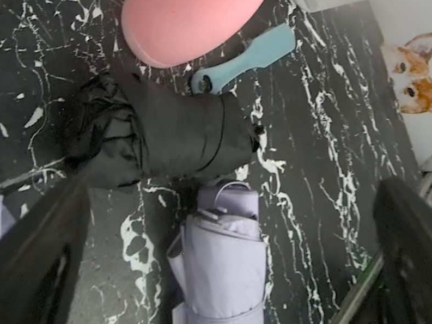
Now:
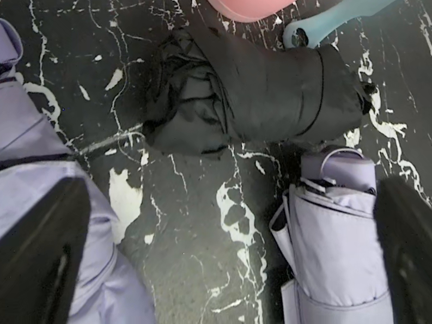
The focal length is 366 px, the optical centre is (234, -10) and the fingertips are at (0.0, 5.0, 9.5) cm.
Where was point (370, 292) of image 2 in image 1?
[247, 303]
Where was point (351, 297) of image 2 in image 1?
[231, 310]
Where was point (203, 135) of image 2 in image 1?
[120, 170]
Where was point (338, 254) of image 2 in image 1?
[223, 273]
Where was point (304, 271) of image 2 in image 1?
[194, 290]
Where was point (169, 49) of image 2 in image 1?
[94, 92]
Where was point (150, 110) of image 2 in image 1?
[73, 147]
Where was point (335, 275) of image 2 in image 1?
[220, 292]
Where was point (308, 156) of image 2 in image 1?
[204, 189]
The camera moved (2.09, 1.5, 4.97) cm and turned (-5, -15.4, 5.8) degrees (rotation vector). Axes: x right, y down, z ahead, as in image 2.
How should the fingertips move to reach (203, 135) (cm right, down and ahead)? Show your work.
In image 1: (120, 170)
Lens distortion: small
Corrected for the turn = (120, 170) rotated by (5, 15.4, -5.8) degrees = (240, 131)
Disparity in x = 240 - 203 = 37 px
Pixels from centre = 240 - 234 = 6 px
Depth = (focal length * move right - pixels from centre * move ahead) / disparity = (366 * 2.09 - 6 * 4.97) / 37 = (764.94 - 29.82) / 37 = 735.12 / 37 = 19.9 cm
Right of the camera ≈ -1.7 cm
Down from the camera ≈ 7.4 cm
From the fingertips = (right, down, depth) - fingertips = (-1.7, 7.4, 19.9) - (0.0, 5.0, 9.5) = (-1.7, 2.4, 10.4) cm
Is that point where the fingertips would close? no
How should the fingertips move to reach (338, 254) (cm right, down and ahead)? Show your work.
In image 1: (223, 273)
Lens distortion: small, but non-square pixels can throw off triangulation
Depth ≈ 22.8 cm
Right of the camera ≈ 6.5 cm
Down from the camera ≈ 15.5 cm
From the fingertips = (right, down, depth) - fingertips = (6.5, 15.5, 22.8) - (0.0, 5.0, 9.5) = (6.5, 10.5, 13.3) cm
Is that point where the fingertips would close? no
